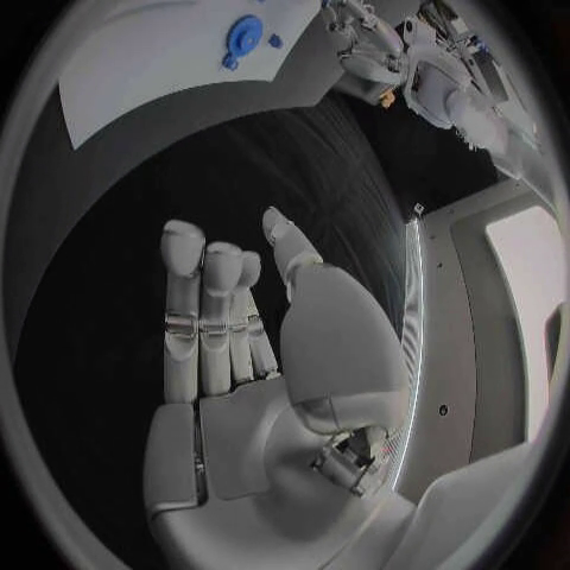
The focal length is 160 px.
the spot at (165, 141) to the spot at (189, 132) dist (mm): 54
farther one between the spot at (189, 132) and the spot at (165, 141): spot at (189, 132)
